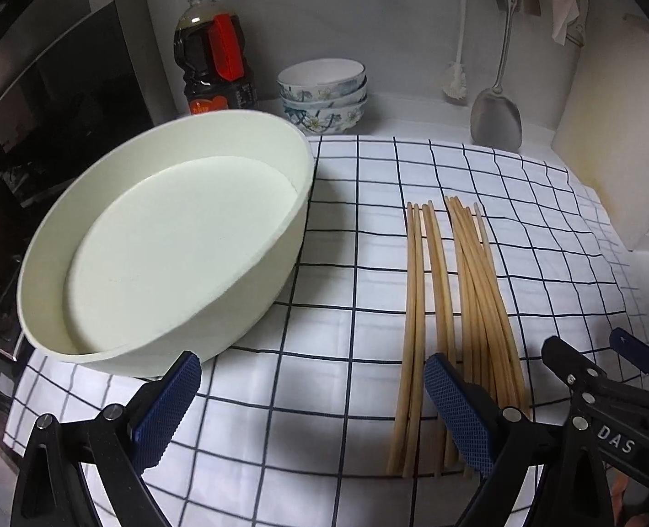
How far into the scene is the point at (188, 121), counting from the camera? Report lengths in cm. Estimated at 27.3 cm.
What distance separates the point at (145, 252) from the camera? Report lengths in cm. That's 21.6 cm.
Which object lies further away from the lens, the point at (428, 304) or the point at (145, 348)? The point at (428, 304) is more distant.
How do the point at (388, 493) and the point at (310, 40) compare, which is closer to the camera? the point at (388, 493)
